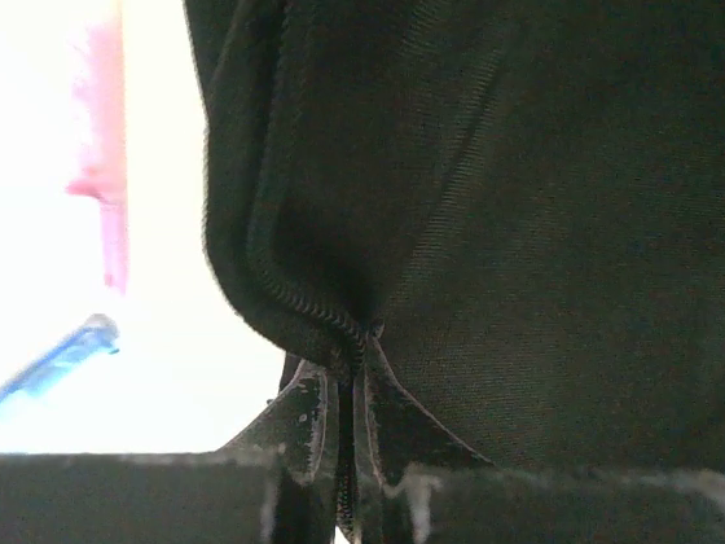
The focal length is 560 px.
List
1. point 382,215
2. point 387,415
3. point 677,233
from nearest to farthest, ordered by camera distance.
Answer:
1. point 387,415
2. point 382,215
3. point 677,233

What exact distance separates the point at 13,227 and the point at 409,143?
0.488 feet

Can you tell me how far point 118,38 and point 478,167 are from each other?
13.1 centimetres

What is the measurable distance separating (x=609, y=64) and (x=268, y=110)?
13.6 cm

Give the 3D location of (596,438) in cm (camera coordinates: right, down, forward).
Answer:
(10.4, 7.4, 24.8)

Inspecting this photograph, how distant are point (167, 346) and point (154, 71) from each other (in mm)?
106

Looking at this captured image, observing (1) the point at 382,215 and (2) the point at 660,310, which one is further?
(2) the point at 660,310

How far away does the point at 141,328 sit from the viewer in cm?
22.2

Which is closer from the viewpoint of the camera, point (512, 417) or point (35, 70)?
point (35, 70)

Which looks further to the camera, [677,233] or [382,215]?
[677,233]

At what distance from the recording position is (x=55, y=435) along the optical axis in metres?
0.231

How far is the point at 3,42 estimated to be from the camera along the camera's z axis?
18.5cm

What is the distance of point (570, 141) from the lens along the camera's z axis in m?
0.207

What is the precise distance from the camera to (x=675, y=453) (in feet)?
0.838

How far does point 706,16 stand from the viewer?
0.202m

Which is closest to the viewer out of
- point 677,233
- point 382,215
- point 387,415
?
point 387,415

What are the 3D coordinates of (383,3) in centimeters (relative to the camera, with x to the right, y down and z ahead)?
(0.6, -7.8, 16.2)

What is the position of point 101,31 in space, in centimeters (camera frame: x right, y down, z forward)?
(-8.9, -8.1, 18.8)

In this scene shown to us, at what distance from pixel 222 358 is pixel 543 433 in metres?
0.141

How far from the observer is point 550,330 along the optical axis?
0.752 feet

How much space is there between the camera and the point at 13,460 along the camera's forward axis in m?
0.033

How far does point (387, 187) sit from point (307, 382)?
93 millimetres

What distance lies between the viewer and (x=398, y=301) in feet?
0.657
